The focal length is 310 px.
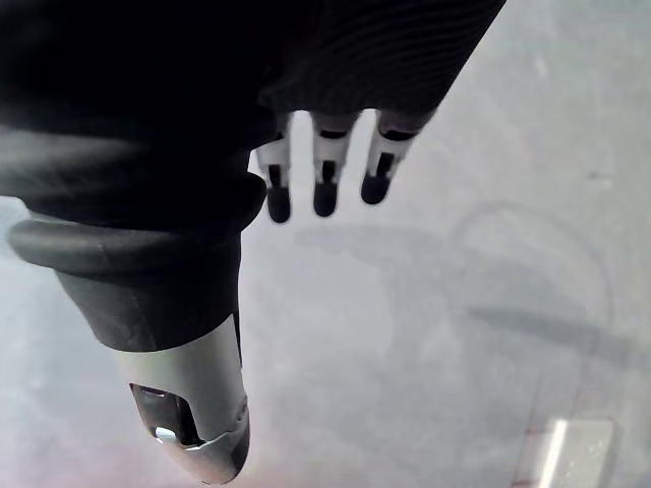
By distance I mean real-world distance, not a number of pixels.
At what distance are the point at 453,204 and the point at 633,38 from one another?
1.008 feet

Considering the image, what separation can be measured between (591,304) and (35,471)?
1.671 ft

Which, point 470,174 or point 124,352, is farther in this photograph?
point 470,174

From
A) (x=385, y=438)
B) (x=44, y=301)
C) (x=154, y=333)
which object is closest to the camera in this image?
(x=154, y=333)

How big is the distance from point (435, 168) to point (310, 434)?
9.75 inches

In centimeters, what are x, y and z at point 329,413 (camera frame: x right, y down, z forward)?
(0.9, 13.1, 25.3)

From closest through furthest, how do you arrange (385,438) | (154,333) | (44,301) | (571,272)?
(154,333) → (44,301) → (385,438) → (571,272)

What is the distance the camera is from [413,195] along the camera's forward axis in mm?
262

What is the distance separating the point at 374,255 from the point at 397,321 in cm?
6.2

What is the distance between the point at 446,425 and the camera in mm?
289

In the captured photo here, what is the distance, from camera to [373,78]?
67mm

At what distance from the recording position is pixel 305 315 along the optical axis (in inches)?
9.52

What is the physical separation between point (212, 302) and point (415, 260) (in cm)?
22.9

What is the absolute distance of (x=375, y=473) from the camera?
0.271 meters

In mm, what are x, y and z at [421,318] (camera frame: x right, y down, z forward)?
(92, 56, 273)

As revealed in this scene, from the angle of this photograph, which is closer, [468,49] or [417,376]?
[468,49]

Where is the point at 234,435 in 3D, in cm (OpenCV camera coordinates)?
(-2.5, 5.4, 9.2)

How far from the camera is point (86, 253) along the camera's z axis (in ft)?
0.166

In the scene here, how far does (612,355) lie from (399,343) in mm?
277

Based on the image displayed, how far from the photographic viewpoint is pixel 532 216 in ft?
0.983

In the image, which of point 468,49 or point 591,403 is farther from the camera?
point 591,403

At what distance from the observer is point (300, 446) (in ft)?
0.816

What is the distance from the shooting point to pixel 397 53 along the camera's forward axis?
0.061m
